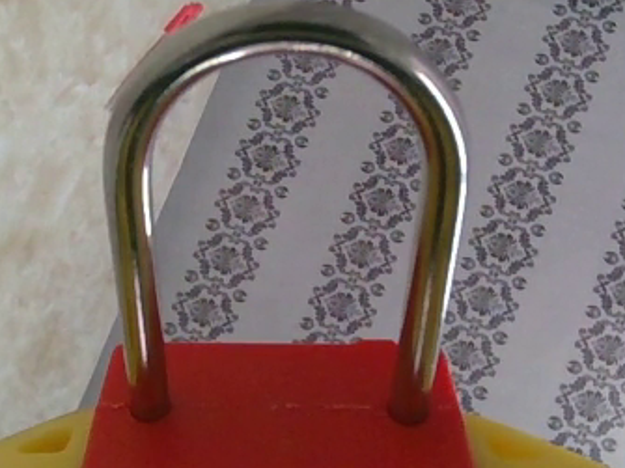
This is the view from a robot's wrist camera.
Range to point [146, 306]?
72 millimetres

Give me the depth of point [327, 401].
79 millimetres

Point [247, 81] is how far from the camera?
803 millimetres

